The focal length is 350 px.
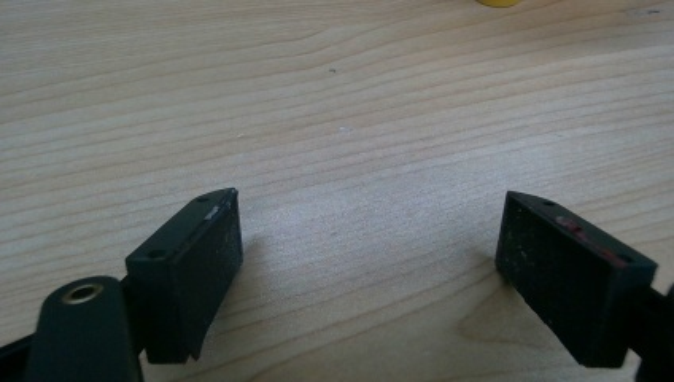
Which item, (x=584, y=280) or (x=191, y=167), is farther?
(x=191, y=167)

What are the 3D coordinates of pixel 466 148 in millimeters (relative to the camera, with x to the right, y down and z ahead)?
(46, -15, 123)

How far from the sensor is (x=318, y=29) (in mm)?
153

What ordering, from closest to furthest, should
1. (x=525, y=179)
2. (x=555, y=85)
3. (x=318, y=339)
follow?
1. (x=318, y=339)
2. (x=525, y=179)
3. (x=555, y=85)

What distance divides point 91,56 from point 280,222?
11.3 cm

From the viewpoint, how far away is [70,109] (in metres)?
0.130

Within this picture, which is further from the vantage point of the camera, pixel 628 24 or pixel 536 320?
pixel 628 24

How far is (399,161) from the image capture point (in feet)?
0.394

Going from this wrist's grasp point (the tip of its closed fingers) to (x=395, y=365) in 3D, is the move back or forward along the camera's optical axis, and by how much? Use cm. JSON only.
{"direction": "back", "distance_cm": 2.3}

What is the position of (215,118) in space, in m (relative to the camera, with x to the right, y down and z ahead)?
(-0.046, -0.027, 0.129)

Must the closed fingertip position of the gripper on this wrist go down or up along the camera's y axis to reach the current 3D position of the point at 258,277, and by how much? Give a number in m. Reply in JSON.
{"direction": "down", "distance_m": 0.018}

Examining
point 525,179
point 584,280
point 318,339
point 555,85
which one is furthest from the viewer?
point 555,85

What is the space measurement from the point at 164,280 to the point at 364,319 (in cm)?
5.5

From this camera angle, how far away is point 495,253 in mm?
105

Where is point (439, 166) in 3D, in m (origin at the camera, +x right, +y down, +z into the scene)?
(0.035, -0.009, 0.119)

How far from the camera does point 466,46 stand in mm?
148

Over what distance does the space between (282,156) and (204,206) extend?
0.152 ft

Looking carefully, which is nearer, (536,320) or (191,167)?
(536,320)

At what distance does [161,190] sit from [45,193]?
38mm

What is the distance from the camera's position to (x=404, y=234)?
10.8 cm

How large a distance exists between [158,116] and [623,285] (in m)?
0.143

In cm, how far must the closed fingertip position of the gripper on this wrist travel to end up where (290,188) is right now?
2.7

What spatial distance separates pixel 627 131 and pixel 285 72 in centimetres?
13.2

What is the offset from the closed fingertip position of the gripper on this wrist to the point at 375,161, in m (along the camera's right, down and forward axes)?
(0.004, -0.018, 0.007)

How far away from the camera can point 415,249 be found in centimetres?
10.5

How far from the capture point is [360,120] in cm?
12.9

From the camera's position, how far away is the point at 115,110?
13.0cm
